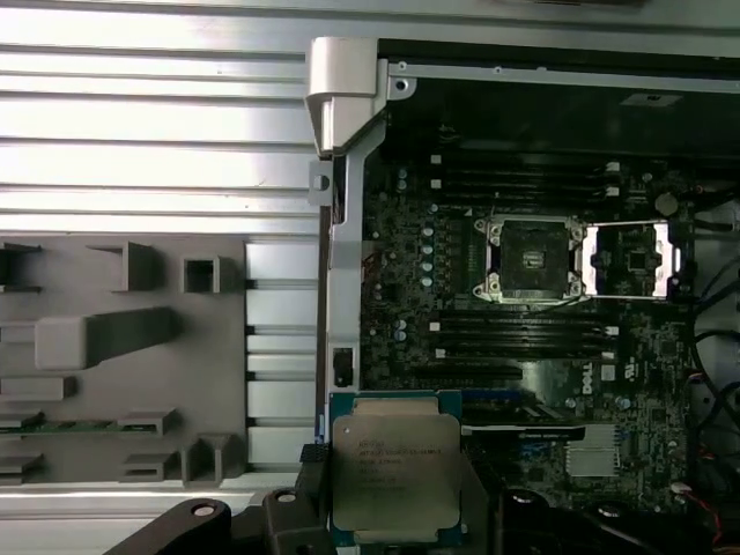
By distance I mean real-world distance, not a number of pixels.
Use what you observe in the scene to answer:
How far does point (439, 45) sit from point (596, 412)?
32.1 centimetres

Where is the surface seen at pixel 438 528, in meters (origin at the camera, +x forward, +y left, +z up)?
(0.151, -0.024, -0.082)

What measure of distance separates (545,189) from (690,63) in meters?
0.155

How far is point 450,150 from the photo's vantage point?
38.1 cm

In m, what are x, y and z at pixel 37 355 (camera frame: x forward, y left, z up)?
(0.248, 0.181, -0.040)

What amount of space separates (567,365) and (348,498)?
29.6 centimetres

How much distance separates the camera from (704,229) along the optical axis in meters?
0.411

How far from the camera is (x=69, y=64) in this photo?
0.393 metres

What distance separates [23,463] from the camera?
366 millimetres

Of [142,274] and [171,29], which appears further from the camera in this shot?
[171,29]

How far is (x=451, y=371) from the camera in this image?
38.2 cm

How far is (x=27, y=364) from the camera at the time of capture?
38.0cm

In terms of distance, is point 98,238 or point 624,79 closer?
point 624,79

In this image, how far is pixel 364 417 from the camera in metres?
0.151

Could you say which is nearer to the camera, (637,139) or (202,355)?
(637,139)

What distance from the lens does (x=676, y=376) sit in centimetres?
39.3

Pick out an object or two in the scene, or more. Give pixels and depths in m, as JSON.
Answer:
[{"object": "cpu", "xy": [398, 473], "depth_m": 0.150}]

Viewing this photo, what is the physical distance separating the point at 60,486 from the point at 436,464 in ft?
1.275
